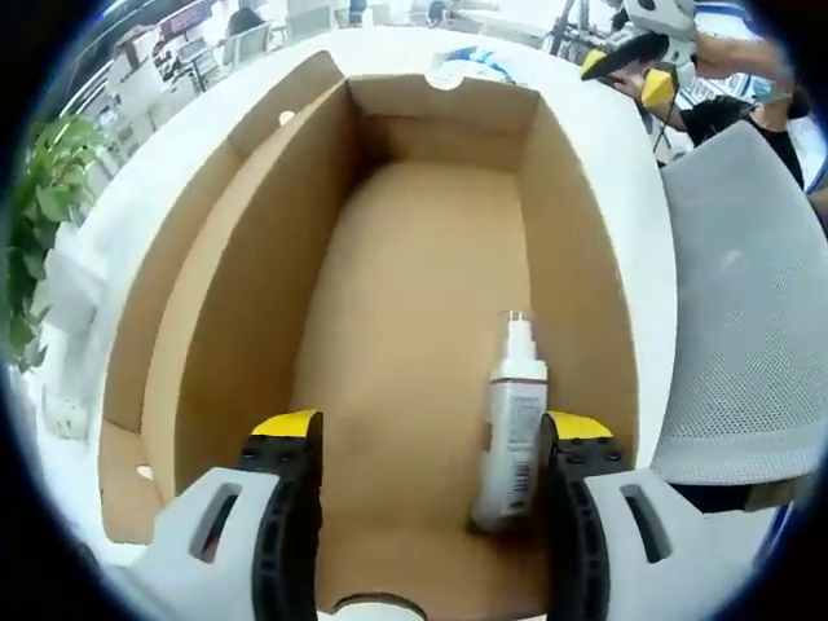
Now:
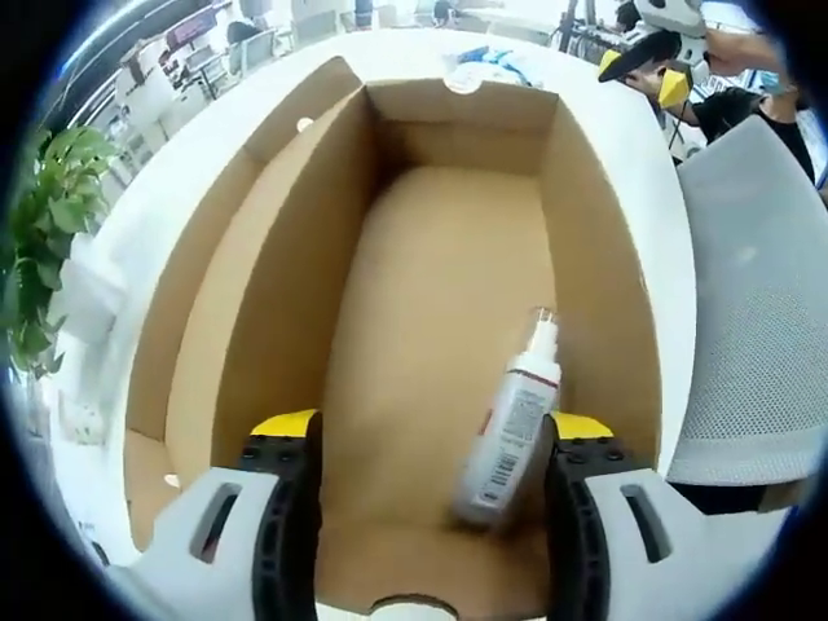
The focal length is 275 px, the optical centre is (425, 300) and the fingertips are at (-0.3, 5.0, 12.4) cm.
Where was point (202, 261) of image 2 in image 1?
[182, 248]
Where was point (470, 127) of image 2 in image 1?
[450, 123]
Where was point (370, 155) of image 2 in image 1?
[350, 149]
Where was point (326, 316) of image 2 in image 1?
[298, 309]
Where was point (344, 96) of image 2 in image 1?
[326, 90]
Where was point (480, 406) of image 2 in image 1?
[465, 405]
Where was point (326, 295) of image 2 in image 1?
[298, 287]
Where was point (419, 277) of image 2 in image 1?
[394, 271]
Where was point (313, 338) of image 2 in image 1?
[284, 331]
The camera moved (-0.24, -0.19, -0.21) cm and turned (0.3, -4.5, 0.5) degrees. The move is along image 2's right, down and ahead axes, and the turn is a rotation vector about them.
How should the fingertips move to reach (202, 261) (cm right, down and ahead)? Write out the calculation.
Match in image 1: (182, 248)
Lens distortion: too large to triangulate
Estimated depth ~ 17.7 cm
Right of the camera ~ -19.3 cm
Down from the camera ~ -3.3 cm
From the fingertips = (right, down, depth) - fingertips = (-19.3, -3.3, 17.7) - (-0.3, 5.0, 12.4) = (-19.0, -8.3, 5.3) cm
If I closed now, would that point be between the fingertips? no
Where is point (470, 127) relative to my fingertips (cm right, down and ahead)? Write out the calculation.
Match in image 1: (450, 123)
Lens distortion: too large to triangulate
Estimated depth ~ 18.7 cm
Right of the camera ~ 3.6 cm
Down from the camera ~ -13.9 cm
From the fingertips = (right, down, depth) - fingertips = (3.6, -13.9, 18.7) - (-0.3, 5.0, 12.4) = (3.9, -18.9, 6.3) cm
If I closed now, would that point be between the fingertips? no
